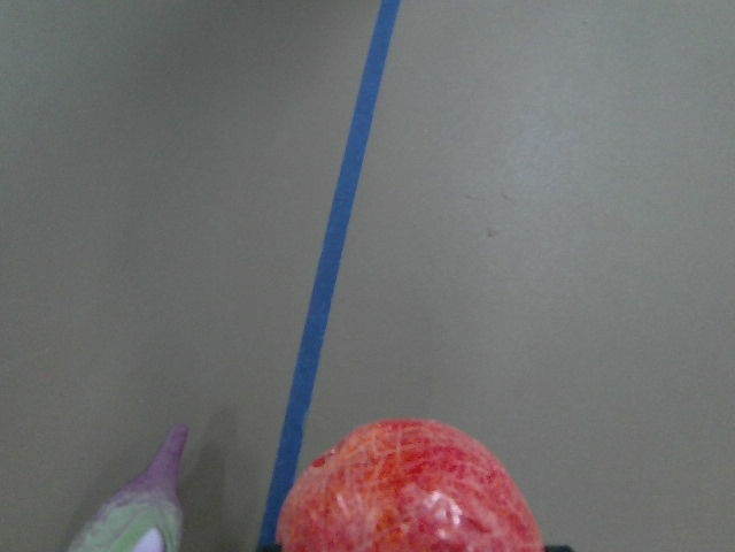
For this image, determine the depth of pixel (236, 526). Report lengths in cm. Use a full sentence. From where the picture was taken, pixel (236, 526) is about 23.4 centimeters away.
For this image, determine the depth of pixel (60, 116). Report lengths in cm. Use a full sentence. From where the picture was taken, pixel (60, 116) is about 28.9 centimeters away.
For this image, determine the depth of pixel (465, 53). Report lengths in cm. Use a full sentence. From where the picture was taken, pixel (465, 53) is about 30.8 centimeters away.
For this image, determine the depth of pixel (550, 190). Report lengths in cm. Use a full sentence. From where the picture was taken, pixel (550, 190) is about 28.5 centimeters away.
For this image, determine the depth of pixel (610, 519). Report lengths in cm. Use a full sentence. From where the picture was taken, pixel (610, 519) is about 23.7 centimeters away.
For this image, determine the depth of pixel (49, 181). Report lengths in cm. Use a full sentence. From where the picture was taken, pixel (49, 181) is about 27.7 centimeters away.
